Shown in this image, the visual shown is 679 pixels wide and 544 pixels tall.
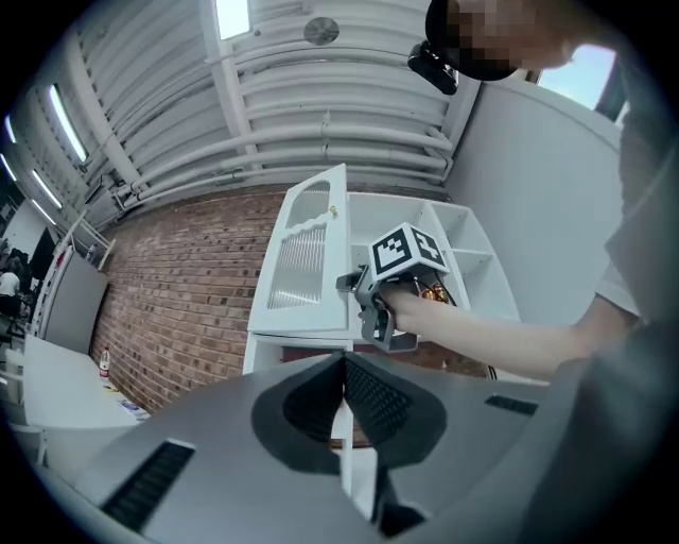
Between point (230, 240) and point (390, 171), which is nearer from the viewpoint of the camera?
point (230, 240)

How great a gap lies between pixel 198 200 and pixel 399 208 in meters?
1.867

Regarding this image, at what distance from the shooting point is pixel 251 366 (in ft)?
1.189

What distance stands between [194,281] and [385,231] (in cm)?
123.4

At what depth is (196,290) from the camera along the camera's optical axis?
77.9cm

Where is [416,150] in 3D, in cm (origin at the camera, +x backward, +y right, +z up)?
(-124.8, 73.1, 118.8)

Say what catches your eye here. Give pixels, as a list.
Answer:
- door (302,260)

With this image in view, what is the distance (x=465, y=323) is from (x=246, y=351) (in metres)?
0.493

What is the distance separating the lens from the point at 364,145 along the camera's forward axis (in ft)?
3.909

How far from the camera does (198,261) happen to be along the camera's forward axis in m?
0.878

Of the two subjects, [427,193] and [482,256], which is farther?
[427,193]

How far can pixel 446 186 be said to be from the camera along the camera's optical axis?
52.28 inches

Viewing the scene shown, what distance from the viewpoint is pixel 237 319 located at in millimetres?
718

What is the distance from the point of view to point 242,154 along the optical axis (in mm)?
1099

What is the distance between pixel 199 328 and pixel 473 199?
2.057 meters

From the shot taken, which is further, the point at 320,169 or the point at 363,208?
the point at 320,169

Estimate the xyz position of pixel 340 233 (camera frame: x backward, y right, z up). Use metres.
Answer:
(-0.407, -0.003, 0.102)

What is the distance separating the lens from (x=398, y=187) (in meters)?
1.305
